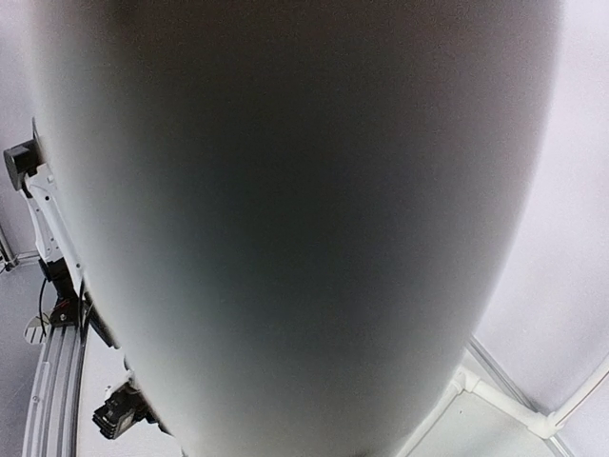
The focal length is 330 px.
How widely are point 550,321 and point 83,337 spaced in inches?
32.92

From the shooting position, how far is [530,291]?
448 mm

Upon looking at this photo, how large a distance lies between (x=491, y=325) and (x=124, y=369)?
26.82 inches

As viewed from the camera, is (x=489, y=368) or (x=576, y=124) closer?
(x=576, y=124)

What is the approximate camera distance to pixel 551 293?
15.99 inches

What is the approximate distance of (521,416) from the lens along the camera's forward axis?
1.284ft

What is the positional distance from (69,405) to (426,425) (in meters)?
0.568

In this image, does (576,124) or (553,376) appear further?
(553,376)

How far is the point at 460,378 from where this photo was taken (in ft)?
1.522

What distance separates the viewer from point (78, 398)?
416 mm

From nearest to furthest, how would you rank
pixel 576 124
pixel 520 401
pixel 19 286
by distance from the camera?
pixel 576 124 < pixel 520 401 < pixel 19 286

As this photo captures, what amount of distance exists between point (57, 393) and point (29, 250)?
0.501 metres

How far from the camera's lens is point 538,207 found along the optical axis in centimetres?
41.6

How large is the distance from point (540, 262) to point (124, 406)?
58.3 centimetres

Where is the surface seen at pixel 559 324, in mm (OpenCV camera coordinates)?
(415, 150, 389)

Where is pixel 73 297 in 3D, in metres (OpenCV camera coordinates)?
(-0.475, 0.145, 0.575)

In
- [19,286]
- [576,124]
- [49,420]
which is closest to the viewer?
[576,124]

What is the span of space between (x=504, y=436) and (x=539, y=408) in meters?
0.083

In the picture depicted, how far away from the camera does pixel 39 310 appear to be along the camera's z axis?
21.66 inches

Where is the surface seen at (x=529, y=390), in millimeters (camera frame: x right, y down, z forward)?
(397, 277, 417)

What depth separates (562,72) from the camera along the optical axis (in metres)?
0.313

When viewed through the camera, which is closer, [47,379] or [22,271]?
[47,379]

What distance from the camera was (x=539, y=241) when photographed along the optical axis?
42.3cm
